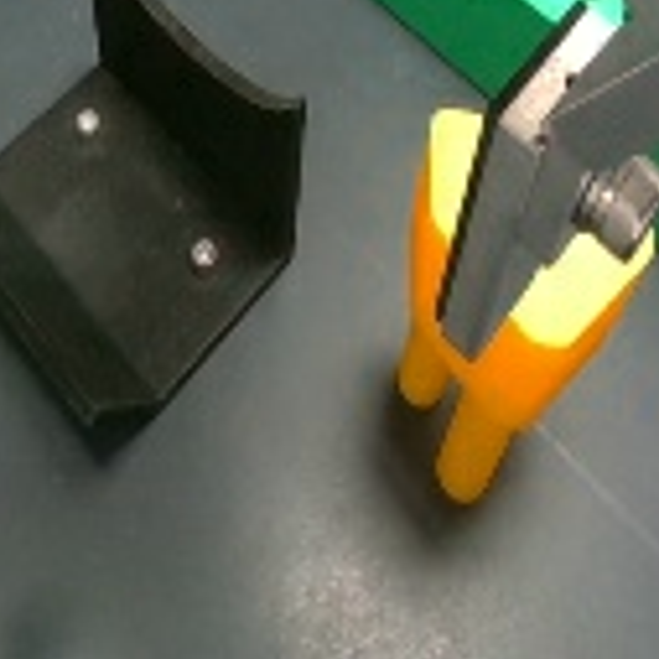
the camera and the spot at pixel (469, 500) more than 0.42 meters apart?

no

